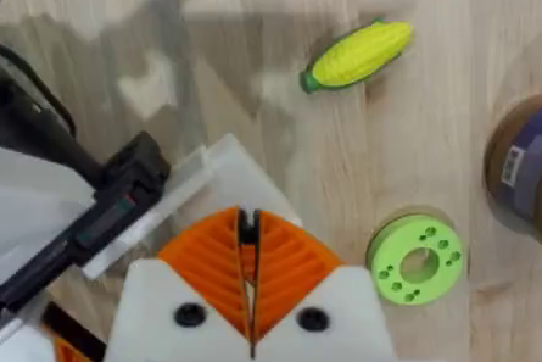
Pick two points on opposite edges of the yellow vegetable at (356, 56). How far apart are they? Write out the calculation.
Actual size ≈ 3.6 cm
Endpoints: (346, 35), (367, 78)
Size in the image = √((367 − 346)² + (78 − 35)²) = 48 px
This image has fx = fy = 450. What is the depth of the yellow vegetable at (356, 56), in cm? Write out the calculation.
Depth = focal length × actual size / size in the image = 450 × 3.6 / 48 = 33.8 cm
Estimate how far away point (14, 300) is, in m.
0.199
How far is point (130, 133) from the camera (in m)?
0.369
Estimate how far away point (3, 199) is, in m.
0.139
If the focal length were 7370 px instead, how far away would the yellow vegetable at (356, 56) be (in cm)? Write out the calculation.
Depth = focal length × actual size / size in the image = 7370 × 3.6 / 48 = 552.8 cm
